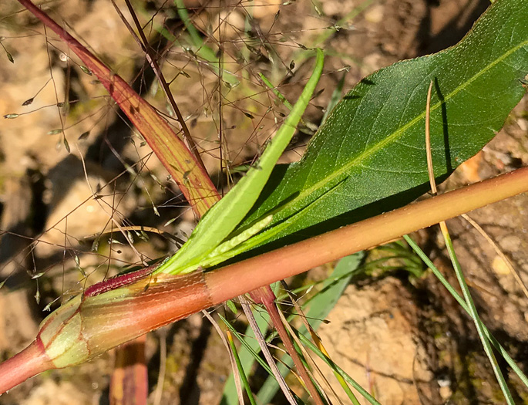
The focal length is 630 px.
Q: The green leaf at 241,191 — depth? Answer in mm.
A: ~87 millimeters.
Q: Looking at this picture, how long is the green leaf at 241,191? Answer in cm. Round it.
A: ~4 centimeters.
